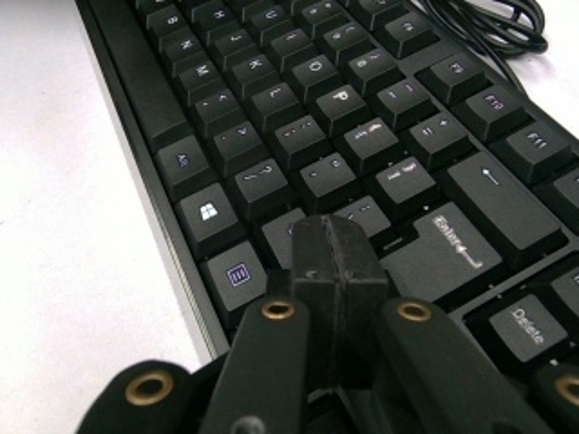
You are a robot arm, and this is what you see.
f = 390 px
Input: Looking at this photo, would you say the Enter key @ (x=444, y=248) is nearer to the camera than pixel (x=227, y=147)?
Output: Yes.
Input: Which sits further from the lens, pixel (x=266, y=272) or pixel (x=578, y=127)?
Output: Pixel (x=578, y=127).
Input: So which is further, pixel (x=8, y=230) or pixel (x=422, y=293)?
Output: Pixel (x=8, y=230).
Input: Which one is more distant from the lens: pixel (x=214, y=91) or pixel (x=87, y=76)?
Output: Pixel (x=87, y=76).
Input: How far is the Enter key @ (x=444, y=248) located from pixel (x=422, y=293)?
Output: Roughly 1.5 centimeters.
